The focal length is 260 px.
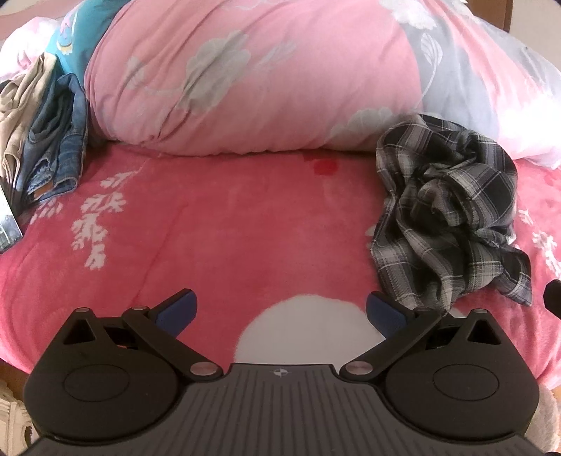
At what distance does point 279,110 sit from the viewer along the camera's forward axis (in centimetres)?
28.2

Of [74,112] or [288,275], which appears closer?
[288,275]

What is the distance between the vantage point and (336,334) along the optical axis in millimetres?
183

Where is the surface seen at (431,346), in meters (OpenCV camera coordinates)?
(0.056, 0.044, 0.080)

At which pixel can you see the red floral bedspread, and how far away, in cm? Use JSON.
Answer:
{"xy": [228, 225], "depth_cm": 25.7}

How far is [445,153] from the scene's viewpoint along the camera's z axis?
0.224 meters

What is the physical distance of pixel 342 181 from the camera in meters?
0.313

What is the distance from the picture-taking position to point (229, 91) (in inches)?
10.42

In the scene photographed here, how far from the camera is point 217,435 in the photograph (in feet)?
0.130

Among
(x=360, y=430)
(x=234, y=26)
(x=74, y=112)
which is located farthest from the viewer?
(x=74, y=112)

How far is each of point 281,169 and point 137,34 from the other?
264 mm

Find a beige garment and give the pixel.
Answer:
(18, 112)

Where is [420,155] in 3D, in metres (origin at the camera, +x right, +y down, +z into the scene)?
(0.142, -0.075, 0.238)

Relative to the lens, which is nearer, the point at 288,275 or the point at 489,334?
the point at 489,334

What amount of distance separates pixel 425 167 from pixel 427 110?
0.101 meters

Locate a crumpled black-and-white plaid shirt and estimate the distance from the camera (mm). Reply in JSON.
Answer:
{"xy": [452, 210], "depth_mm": 194}

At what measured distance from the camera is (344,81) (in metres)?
0.262

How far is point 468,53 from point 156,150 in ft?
1.691

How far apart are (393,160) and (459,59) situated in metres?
0.218

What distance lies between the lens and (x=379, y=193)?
296 millimetres
